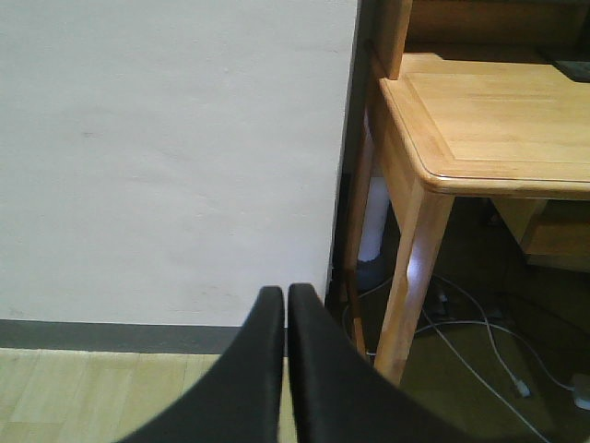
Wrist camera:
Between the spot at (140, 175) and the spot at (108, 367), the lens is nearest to the spot at (140, 175).
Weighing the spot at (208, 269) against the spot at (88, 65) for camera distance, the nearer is the spot at (88, 65).
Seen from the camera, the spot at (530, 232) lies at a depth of 577 millimeters.
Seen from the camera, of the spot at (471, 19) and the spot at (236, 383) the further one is the spot at (471, 19).
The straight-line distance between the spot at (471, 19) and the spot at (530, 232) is 519 millimeters.
